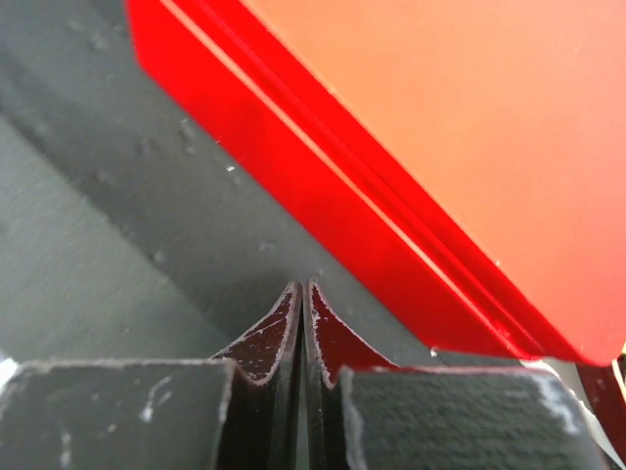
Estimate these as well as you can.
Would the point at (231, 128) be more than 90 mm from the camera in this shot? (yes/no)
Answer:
Yes.
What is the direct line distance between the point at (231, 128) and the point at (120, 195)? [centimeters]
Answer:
Approx. 5.1 cm.
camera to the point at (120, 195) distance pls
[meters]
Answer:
Approx. 0.151 m.
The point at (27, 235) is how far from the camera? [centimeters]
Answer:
Approx. 13.7 cm.
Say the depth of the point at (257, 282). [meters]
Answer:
Approx. 0.160 m.
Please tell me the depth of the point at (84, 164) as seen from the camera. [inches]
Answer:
Approx. 5.9 in.
